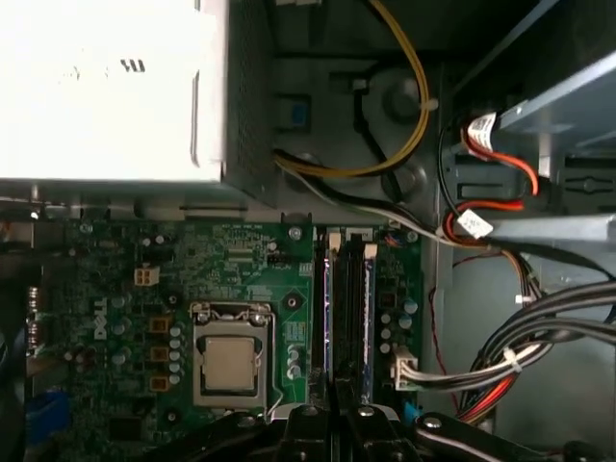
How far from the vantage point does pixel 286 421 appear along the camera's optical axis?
4.03 inches

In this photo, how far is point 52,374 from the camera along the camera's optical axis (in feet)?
0.743

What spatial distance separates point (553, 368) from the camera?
0.845ft

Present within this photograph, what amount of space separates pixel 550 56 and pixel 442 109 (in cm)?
10.0

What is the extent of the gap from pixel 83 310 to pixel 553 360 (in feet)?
1.028

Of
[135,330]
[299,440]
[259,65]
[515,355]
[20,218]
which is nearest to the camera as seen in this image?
[299,440]

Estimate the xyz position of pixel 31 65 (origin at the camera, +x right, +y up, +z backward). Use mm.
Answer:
(-70, 43, -96)

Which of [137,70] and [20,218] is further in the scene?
[20,218]

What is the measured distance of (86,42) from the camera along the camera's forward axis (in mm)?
96

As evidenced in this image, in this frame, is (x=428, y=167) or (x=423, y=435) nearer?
(x=423, y=435)

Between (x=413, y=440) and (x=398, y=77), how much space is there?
0.713ft

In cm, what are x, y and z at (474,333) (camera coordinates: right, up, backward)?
(11.3, -6.5, -25.4)

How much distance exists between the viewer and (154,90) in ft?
0.315

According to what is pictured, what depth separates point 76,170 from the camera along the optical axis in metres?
0.097

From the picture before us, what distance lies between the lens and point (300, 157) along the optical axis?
24.7 cm

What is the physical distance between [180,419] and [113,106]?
8.24 inches

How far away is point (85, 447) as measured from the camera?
24.1 cm

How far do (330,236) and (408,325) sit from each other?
0.073m

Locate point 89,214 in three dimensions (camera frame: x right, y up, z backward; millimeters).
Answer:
(-139, 14, -244)

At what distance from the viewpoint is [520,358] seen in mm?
183

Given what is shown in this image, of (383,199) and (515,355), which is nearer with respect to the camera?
(515,355)

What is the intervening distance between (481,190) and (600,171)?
0.250ft

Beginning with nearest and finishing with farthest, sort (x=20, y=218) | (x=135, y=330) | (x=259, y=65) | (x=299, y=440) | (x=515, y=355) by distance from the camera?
(x=299, y=440) → (x=259, y=65) → (x=515, y=355) → (x=20, y=218) → (x=135, y=330)
